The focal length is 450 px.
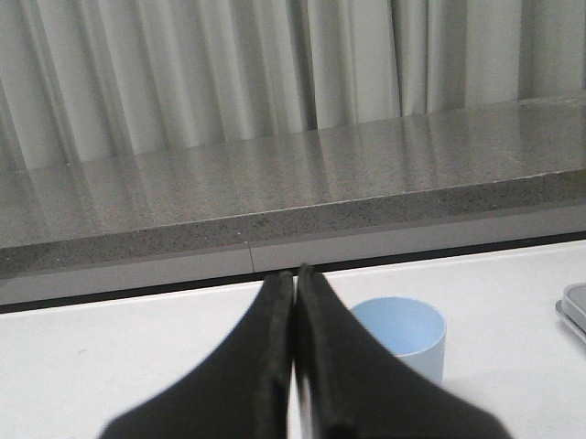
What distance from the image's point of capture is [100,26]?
109.6cm

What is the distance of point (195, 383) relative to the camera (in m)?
0.07

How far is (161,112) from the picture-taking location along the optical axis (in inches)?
46.74

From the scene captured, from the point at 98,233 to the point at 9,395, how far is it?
20.9 cm

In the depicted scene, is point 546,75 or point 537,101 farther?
point 546,75

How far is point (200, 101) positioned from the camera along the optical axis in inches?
45.54

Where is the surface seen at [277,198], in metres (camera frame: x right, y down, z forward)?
(-0.022, -0.002, 0.624)

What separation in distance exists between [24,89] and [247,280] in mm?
877

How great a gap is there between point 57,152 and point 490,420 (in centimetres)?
130.9

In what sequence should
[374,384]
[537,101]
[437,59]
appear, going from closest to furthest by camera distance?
[374,384] → [537,101] → [437,59]

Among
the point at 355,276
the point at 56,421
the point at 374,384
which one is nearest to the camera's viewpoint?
the point at 374,384

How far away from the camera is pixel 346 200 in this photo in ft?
1.86

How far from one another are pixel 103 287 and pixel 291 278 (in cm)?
56.6

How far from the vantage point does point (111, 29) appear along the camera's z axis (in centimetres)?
108.0

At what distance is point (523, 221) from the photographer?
1.906 ft

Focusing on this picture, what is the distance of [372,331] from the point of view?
37.2 cm

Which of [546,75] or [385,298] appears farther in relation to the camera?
[546,75]

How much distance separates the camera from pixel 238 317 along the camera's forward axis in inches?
20.55

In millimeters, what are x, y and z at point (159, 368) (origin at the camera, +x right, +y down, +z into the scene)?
(-135, 171, 456)

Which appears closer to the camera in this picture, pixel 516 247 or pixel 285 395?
pixel 285 395

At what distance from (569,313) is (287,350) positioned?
39.8 centimetres

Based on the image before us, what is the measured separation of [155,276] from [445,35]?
90.5cm

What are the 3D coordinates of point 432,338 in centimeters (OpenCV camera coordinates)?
(10.6, 10.6, 34.4)
